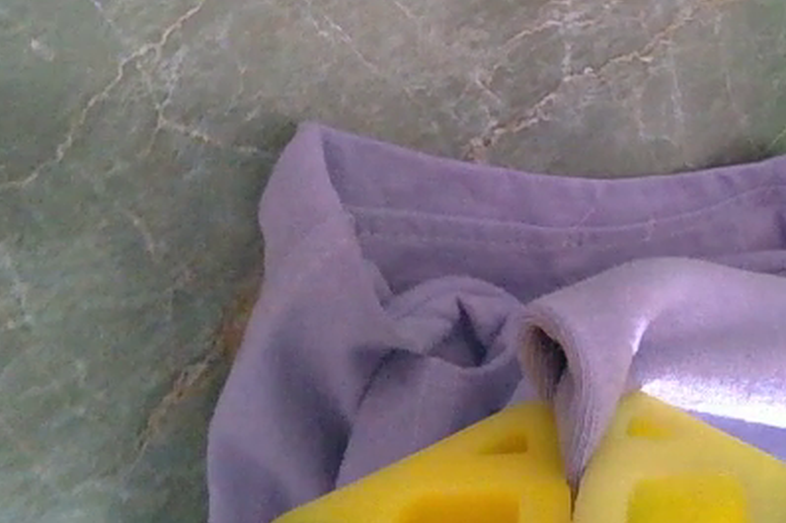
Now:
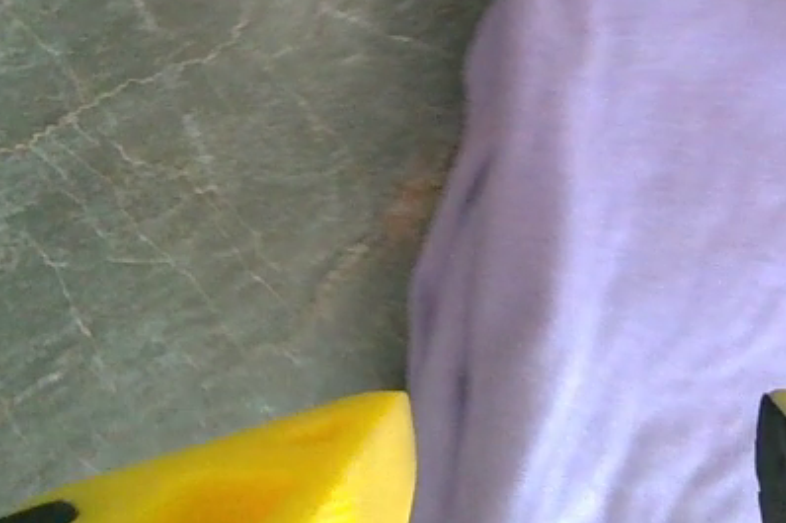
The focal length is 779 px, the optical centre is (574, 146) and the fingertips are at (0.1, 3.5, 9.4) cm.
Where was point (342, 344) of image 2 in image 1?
[177, 468]
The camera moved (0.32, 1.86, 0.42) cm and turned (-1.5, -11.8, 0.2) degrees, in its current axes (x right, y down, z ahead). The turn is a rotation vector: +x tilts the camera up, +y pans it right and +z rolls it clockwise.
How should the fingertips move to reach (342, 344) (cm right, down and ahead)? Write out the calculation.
Same point in image 1: (177, 468)
Lens distortion: small
Corrected for the turn = (177, 468) rotated by (1.5, 11.8, -0.2) degrees = (366, 422)
Parallax in y = 422 - 344 = 78 px
Pixels from centre = 422 - 146 = 276 px
Depth = (focal length * move down - pixels from centre * move ahead) / parallax = (779 * 1.86 - 276 * 0.42) / 78 = (1448.94 - 115.92) / 78 = 1333.02 / 78 = 17.1 cm
Right of the camera = (x - centre x) * depth / focal length = (342 - 574) * 17.1 / 779 = -5.1 cm
Down from the camera = (y - centre y) * depth / focal length = (344 - 146) * 17.1 / 779 = 4.3 cm
From the fingertips = (right, down, depth) - fingertips = (-5.1, 4.3, 17.1) - (0.1, 3.5, 9.4) = (-5.2, 0.8, 7.7) cm
Is that point where the fingertips would close? no
